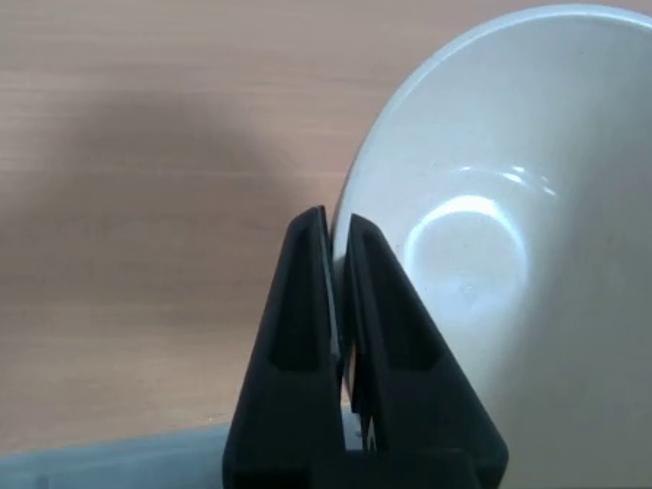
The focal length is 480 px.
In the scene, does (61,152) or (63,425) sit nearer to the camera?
(63,425)

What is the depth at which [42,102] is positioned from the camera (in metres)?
0.279

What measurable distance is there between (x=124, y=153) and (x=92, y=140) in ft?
0.067

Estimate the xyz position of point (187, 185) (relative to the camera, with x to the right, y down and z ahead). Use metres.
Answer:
(-0.082, -0.035, 0.278)

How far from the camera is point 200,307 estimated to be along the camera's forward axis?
24.4 cm

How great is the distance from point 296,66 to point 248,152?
0.095m

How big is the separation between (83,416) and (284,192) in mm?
163

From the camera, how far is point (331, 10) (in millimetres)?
402

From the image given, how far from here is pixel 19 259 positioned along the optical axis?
9.05 inches

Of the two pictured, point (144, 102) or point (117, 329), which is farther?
point (144, 102)

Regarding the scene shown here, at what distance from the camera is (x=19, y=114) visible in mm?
271

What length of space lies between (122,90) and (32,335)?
16.6cm

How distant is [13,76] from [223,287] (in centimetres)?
18.9

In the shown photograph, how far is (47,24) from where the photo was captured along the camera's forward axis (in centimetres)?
31.1

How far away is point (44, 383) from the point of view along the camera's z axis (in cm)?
20.6

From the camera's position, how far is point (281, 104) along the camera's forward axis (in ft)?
1.089

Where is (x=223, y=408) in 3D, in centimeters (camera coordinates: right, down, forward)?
(-4.9, 7.8, 22.3)

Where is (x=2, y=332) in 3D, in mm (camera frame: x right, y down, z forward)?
(-150, 41, 211)

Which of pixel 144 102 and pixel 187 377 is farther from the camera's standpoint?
pixel 144 102

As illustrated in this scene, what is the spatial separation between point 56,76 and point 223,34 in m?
0.123

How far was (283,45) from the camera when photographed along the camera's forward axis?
0.363 meters
